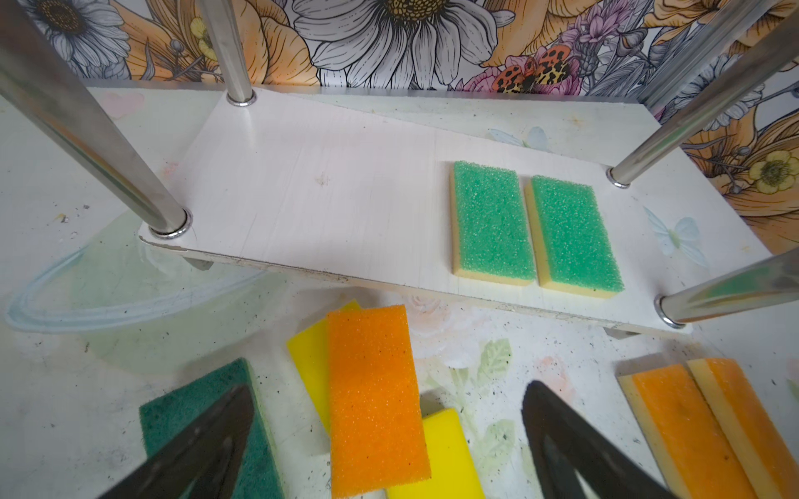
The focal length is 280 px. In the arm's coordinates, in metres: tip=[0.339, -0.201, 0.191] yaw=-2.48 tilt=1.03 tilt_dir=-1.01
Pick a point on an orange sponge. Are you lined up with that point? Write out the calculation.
Orange sponge: pixel (378, 449)
Where the gripper would land if it went straight down: (359, 416)
Error right in the image: about 0.015 m
Error up in the image: about -0.018 m
Image right, in the arm's axes = (cos(yaw), sin(yaw)) = (cos(-2.48), sin(-2.48)) = (-0.789, -0.614)
Image up, in the arm's axes = (-sin(yaw), cos(yaw)) = (0.614, -0.789)
Move = error right * image right + error up * image up = 0.015 * (-0.789, -0.614) + (-0.018) * (0.614, -0.789) = (-0.023, 0.005) m
New position = tip + move = (0.339, -0.201) + (-0.023, 0.005) = (0.316, -0.196) m
Length of the move = sqrt((-0.023)^2 + 0.005^2) = 0.024 m
Lined up (within 0.02 m)? 0.024 >= 0.02, so no
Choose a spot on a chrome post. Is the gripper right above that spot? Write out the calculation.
Chrome post: pixel (705, 104)
Where the gripper would land if it went straight down: (359, 416)
Error right in the image: about 0.304 m
Error up in the image: about 0.229 m
Image right, in the arm's axes = (cos(yaw), sin(yaw)) = (cos(-2.48), sin(-2.48)) = (-0.789, -0.614)
Image up, in the arm's axes = (-sin(yaw), cos(yaw)) = (0.614, -0.789)
Move = error right * image right + error up * image up = 0.304 * (-0.789, -0.614) + 0.229 * (0.614, -0.789) = (-0.099, -0.367) m
New position = tip + move = (0.339, -0.201) + (-0.099, -0.367) = (0.240, -0.568) m
Length of the move = sqrt((-0.099)^2 + (-0.367)^2) = 0.380 m
Lined up (within 0.02 m)? 0.380 >= 0.02, so no
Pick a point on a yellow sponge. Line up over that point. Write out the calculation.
Yellow sponge: pixel (453, 482)
Where the gripper would land if it went straight down: (359, 416)
Error right in the image: about 0.076 m
Error up in the image: about -0.040 m
Image right, in the arm's axes = (cos(yaw), sin(yaw)) = (cos(-2.48), sin(-2.48)) = (-0.789, -0.614)
Image up, in the arm's axes = (-sin(yaw), cos(yaw)) = (0.614, -0.789)
Move = error right * image right + error up * image up = 0.076 * (-0.789, -0.614) + (-0.040) * (0.614, -0.789) = (-0.085, -0.015) m
New position = tip + move = (0.339, -0.201) + (-0.085, -0.015) = (0.254, -0.216) m
Length of the move = sqrt((-0.085)^2 + (-0.015)^2) = 0.086 m
Lined up before moving (within 0.02 m)? 0.086 >= 0.02, so no
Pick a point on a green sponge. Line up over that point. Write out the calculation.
Green sponge: pixel (492, 252)
Where the gripper would land if it went straight down: (359, 416)
Error right in the image: about 0.108 m
Error up in the image: about 0.114 m
Image right, in the arm's axes = (cos(yaw), sin(yaw)) = (cos(-2.48), sin(-2.48)) = (-0.789, -0.614)
Image up, in the arm's axes = (-sin(yaw), cos(yaw)) = (0.614, -0.789)
Move = error right * image right + error up * image up = 0.108 * (-0.789, -0.614) + 0.114 * (0.614, -0.789) = (-0.015, -0.156) m
New position = tip + move = (0.339, -0.201) + (-0.015, -0.156) = (0.324, -0.357) m
Length of the move = sqrt((-0.015)^2 + (-0.156)^2) = 0.157 m
Lined up before moving (within 0.02 m)? 0.157 >= 0.02, so no
